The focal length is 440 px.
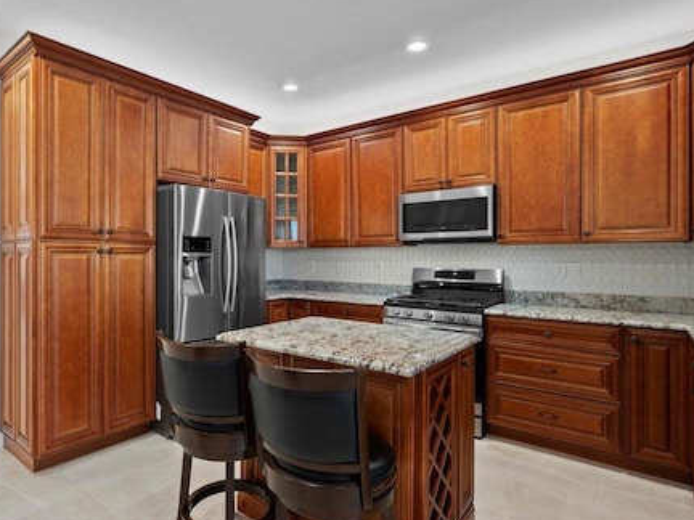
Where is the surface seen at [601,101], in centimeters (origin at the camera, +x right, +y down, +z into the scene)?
(175, -110, 330)

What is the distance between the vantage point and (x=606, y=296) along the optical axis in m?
3.53

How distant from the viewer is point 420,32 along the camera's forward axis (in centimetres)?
309

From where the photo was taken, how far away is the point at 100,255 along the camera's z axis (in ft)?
9.10

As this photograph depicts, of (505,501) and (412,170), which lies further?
(412,170)

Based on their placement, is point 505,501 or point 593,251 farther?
point 593,251

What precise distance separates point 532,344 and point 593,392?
0.44m

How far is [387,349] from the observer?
1774 mm

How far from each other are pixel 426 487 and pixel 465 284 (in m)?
2.51

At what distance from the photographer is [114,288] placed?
9.39ft

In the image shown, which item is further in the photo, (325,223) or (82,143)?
(325,223)

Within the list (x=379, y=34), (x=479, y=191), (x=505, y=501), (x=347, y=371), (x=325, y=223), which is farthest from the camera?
(x=325, y=223)

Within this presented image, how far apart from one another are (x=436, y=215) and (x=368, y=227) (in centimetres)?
70

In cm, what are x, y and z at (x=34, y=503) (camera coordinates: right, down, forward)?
(-165, 128, 216)

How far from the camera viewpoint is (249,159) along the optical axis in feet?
14.1

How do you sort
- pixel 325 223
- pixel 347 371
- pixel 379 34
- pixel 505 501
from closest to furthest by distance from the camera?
pixel 347 371, pixel 505 501, pixel 379 34, pixel 325 223

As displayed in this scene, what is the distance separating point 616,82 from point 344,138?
223cm

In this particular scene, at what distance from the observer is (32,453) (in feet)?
8.06

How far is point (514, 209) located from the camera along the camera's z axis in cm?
361

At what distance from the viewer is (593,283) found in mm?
3589

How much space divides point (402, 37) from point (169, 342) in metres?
2.64

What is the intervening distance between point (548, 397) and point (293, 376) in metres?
2.45

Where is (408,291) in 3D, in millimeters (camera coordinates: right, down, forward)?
(583, 307, 4453)
